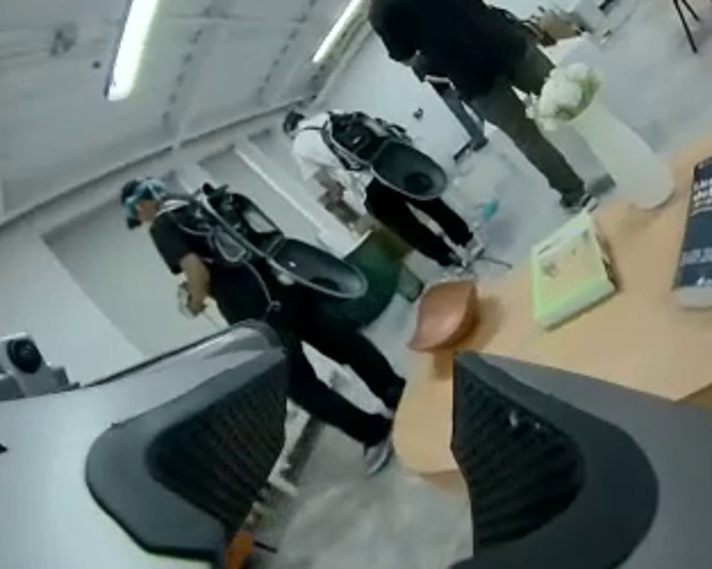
Work out which of pixel (117, 139) and pixel (201, 137) is closer to the camera.
Answer: pixel (117, 139)
Work out which of pixel (569, 308) and pixel (251, 135) is closer to the camera.
Answer: pixel (569, 308)
Work out which of pixel (510, 80) and pixel (244, 153) is closer to the camera.
Answer: pixel (510, 80)
